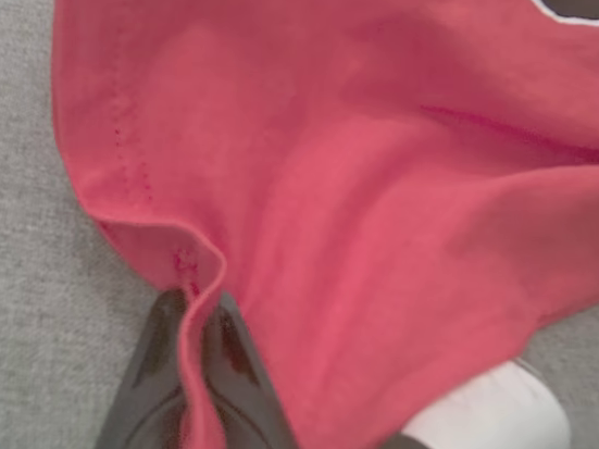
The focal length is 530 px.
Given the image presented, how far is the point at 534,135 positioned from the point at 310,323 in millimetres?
93

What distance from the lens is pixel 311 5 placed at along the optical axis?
0.131 meters

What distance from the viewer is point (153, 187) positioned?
0.337 feet

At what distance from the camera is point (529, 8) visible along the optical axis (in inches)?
6.69

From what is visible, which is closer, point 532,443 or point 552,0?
point 532,443

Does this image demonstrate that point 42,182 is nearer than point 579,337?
Yes

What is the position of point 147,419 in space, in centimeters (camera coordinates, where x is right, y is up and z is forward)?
(-2.0, -2.7, 6.9)

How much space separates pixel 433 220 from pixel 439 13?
57 mm

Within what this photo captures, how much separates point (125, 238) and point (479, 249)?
7.5cm

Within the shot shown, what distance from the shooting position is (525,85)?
0.157m

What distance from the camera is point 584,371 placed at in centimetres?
13.7

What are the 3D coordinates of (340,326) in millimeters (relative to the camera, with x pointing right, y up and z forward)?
(8, -19, 102)

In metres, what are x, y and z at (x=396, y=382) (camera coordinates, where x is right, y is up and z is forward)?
(0.017, -0.028, 0.097)

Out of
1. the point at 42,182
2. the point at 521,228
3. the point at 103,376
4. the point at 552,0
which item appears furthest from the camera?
the point at 552,0

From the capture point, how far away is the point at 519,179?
0.134 meters

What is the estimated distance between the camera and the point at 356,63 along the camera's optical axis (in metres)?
0.142

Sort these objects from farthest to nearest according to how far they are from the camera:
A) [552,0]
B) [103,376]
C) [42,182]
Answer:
1. [552,0]
2. [42,182]
3. [103,376]

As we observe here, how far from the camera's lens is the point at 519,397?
0.098 metres

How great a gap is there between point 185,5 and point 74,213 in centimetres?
4.7

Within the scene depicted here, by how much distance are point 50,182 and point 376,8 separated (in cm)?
8.9

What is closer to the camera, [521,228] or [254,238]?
[254,238]

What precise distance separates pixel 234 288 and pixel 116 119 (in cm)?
4.1

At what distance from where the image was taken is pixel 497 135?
0.157 metres
